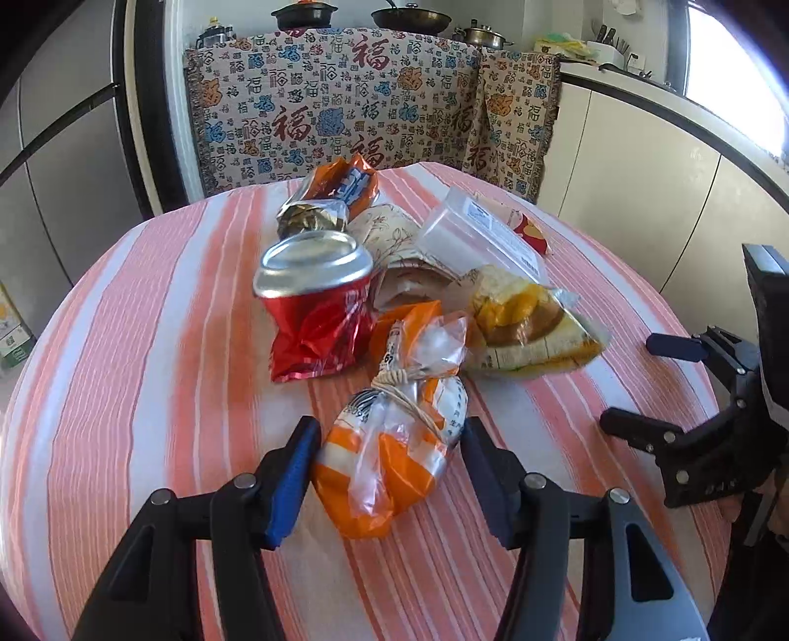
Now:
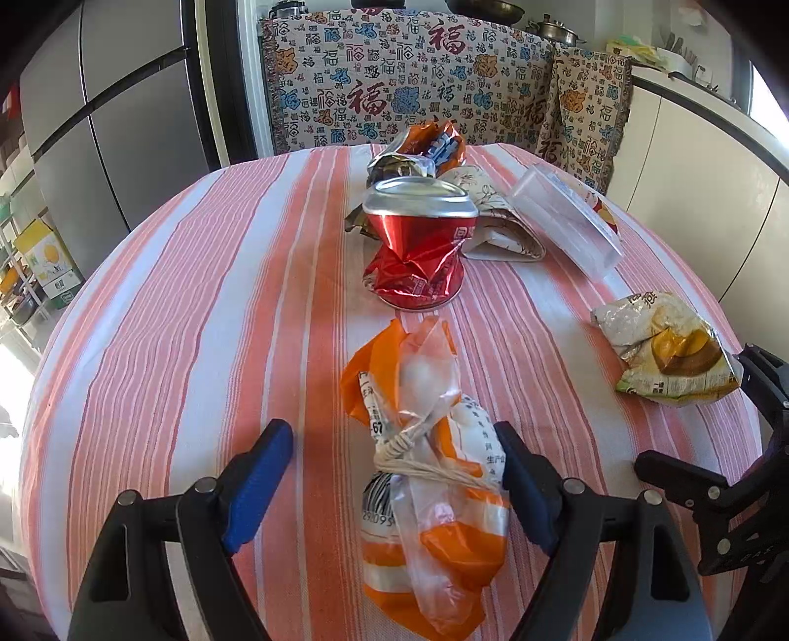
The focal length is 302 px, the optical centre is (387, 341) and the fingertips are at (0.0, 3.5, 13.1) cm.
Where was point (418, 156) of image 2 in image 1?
[325, 200]
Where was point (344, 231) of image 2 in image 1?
[255, 295]
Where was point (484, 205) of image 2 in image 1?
[392, 256]
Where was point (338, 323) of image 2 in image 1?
[253, 404]
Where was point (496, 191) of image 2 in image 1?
[408, 234]
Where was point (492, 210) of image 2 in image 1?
[401, 261]
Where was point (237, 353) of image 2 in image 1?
[166, 444]
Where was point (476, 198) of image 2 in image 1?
[385, 248]
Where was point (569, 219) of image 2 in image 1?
[489, 255]
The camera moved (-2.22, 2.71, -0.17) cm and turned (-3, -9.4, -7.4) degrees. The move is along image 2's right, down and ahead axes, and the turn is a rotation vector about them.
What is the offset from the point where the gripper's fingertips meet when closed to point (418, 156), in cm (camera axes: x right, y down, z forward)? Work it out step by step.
Same point in image 1: (325, 200)
Lens distortion: too large to triangulate
Depth ≈ 19.5 cm
Right of the camera ≈ 2.3 cm
Down from the camera ≈ -13.8 cm
From the fingertips = (right, down, depth) − fingertips = (2.3, -13.8, 19.5) − (0.0, 3.5, 13.1) = (2.3, -17.3, 6.4) cm
Between the fingers? no
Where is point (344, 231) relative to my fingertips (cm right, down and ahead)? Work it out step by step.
Same point in image 1: (255, 295)
Lens distortion: small
With the camera's turn undone = (255, 295) rotated by (3, 9.4, 7.4) degrees = (317, 269)
Disparity in y = 269 − 231 = 38 px
Pixels from centre = 269 − 341 = -72 px
Depth = (focal length × move down − pixels from centre × move ahead) / disparity = (302 × 2.71 − (-72) × (-0.17)) / 38 = (818.42 − 12.24) / 38 = 806.18 / 38 = 21.2 cm
Right of the camera ≈ -3.1 cm
Down from the camera ≈ -8.1 cm
From the fingertips = (right, down, depth) − fingertips = (-3.1, -8.1, 21.2) − (0.0, 3.5, 13.1) = (-3.1, -11.6, 8.1) cm
Between the fingers? no
